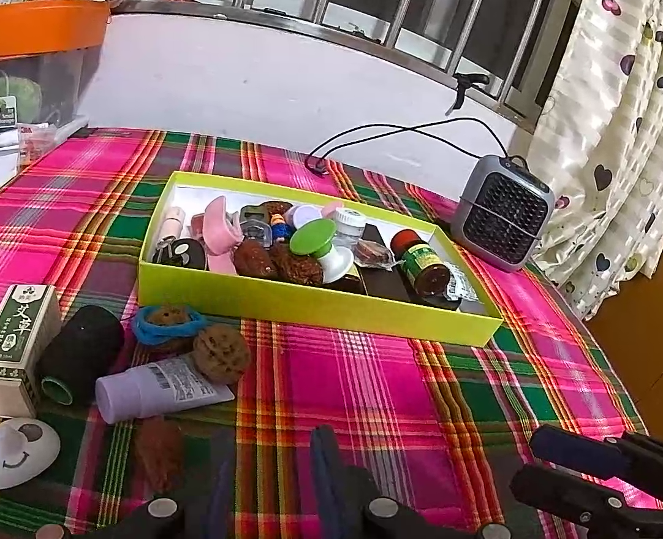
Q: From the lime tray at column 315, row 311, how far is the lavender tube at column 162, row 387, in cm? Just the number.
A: 11.6
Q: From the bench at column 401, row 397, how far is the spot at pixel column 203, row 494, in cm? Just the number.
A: 17.5
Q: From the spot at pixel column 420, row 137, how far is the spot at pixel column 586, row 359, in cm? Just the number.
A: 52.4
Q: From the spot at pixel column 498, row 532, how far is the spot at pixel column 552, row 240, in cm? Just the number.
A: 89.1
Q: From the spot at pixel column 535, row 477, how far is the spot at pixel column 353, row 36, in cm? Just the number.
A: 69.8
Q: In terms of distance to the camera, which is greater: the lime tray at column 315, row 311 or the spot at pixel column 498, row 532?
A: lime tray at column 315, row 311
